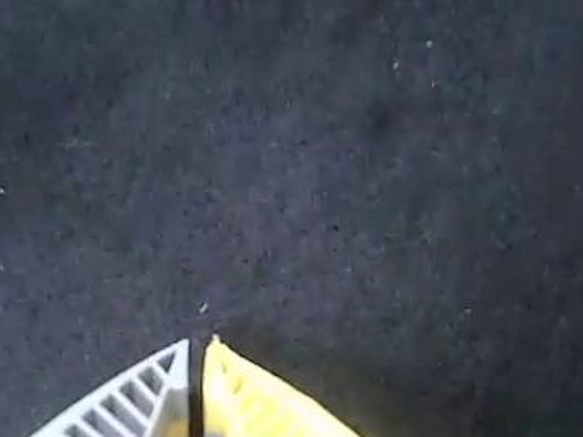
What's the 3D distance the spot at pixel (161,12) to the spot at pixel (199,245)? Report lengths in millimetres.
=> roughly 46 mm
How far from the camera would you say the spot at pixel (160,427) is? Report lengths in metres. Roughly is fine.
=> roughly 0.11 m
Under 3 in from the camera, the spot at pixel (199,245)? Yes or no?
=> no
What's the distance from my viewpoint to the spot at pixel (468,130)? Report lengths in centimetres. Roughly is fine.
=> roughly 14 cm
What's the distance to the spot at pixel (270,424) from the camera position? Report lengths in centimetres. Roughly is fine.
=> roughly 10 cm
